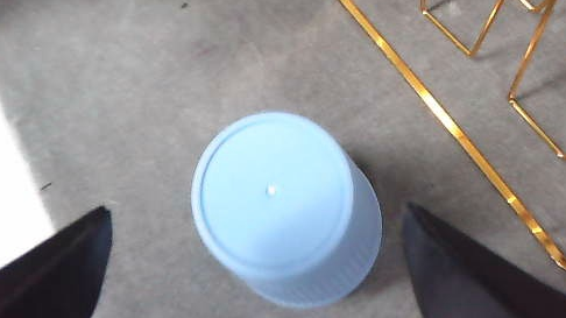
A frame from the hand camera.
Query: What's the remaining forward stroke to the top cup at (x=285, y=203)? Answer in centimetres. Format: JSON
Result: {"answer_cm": 4.9}
